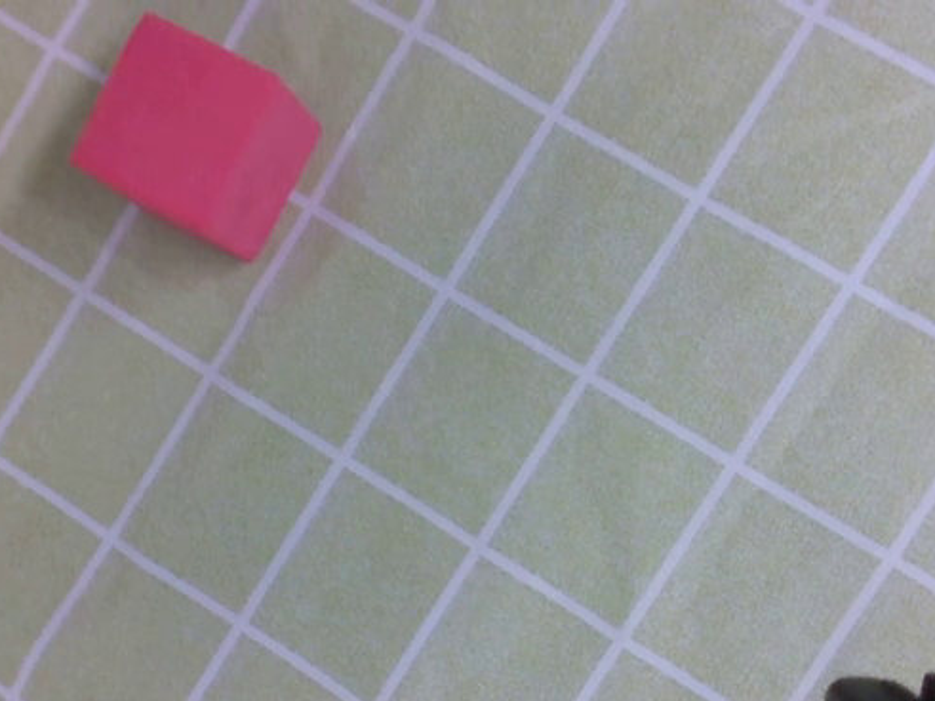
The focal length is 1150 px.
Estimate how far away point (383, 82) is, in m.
0.275
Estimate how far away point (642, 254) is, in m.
0.264
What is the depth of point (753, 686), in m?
0.257
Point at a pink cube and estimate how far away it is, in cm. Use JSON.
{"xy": [198, 134], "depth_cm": 24.6}
